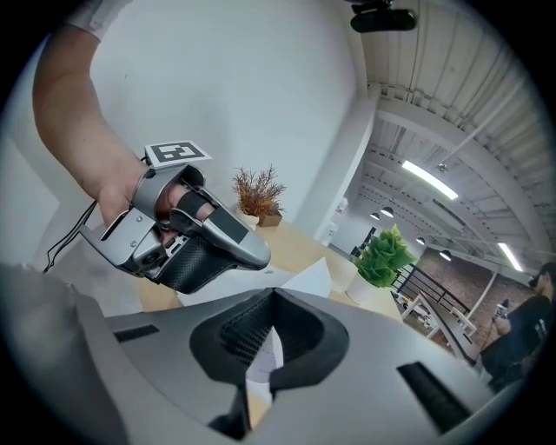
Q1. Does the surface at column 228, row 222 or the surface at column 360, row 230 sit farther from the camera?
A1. The surface at column 360, row 230.

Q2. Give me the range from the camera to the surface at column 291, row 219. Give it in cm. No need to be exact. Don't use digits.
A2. One hundred forty centimetres.

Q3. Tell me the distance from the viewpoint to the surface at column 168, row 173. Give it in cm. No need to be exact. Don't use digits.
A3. Nine centimetres.

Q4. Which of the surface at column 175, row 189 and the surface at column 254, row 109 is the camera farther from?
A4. The surface at column 254, row 109.

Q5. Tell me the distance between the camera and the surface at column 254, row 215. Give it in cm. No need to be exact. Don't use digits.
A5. Fifty-five centimetres.

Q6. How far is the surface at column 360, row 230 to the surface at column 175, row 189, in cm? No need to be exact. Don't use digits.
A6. Five hundred ninety-one centimetres.

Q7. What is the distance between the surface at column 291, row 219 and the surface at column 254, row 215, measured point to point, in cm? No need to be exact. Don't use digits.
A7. Eighty-nine centimetres.

